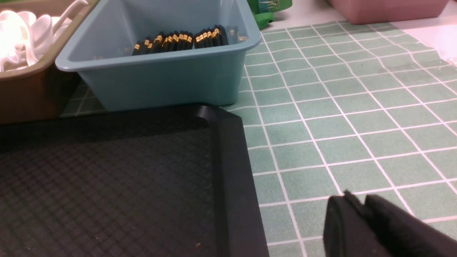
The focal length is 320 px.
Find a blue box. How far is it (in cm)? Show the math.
Location: (161, 82)
Endpoints: (58, 55), (245, 55)
Size in pixels = 245 - 58 = 187 px
True size: about 20.8 cm
Depth = focal length * true size / size in pixels = 320 * 20.8 / 187 = 35.6 cm
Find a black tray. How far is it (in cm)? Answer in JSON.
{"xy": [107, 178], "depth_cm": 32.4}
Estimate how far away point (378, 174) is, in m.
0.293
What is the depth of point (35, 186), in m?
0.325
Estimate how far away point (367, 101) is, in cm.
37.9
